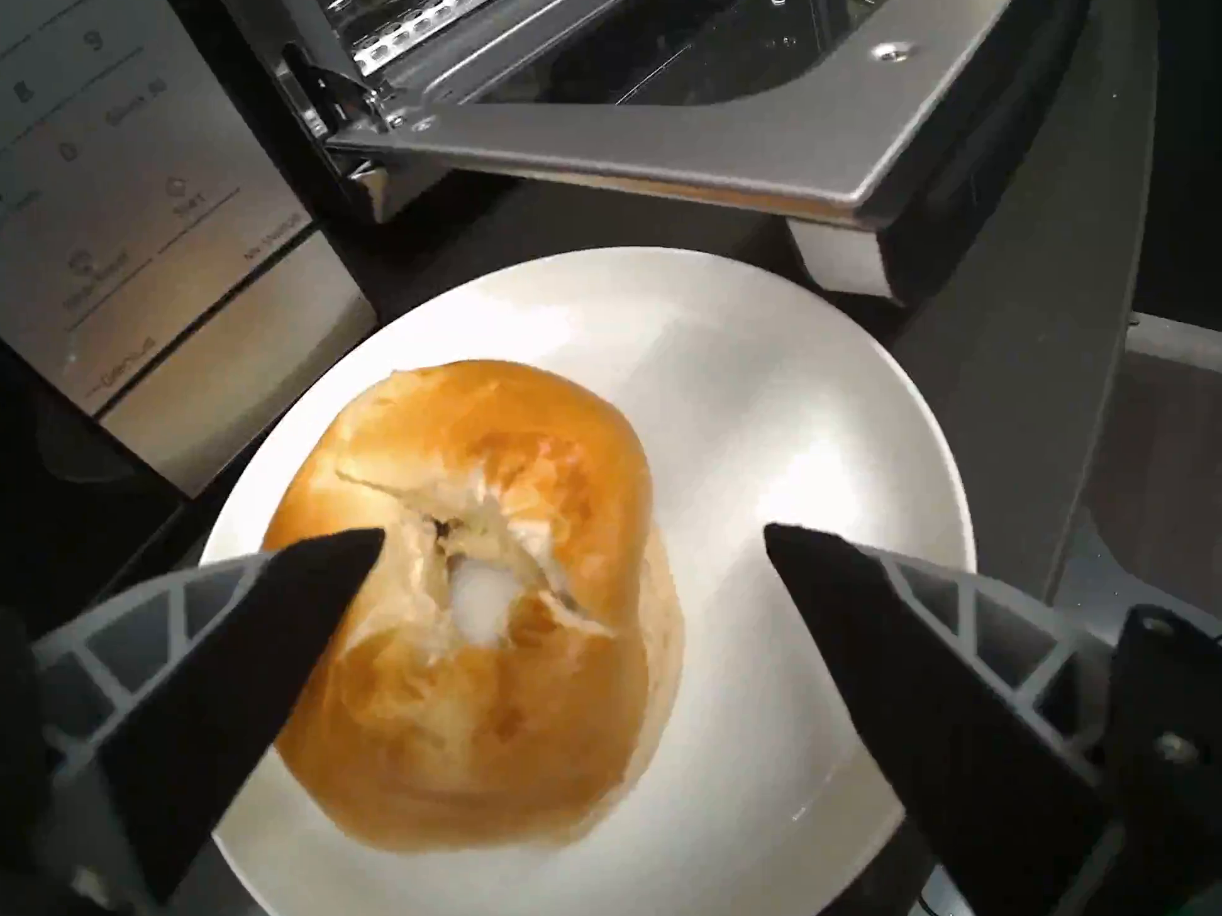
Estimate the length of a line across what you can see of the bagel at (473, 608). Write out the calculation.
Physical size ≈ 8.3 cm
Edges: (457, 362), (490, 844)
Apparent size = √((490 - 457)² + (844 - 362)²) = 483 px
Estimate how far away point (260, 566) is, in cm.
8.4
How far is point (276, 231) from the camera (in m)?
0.174
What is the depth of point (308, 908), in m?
0.098
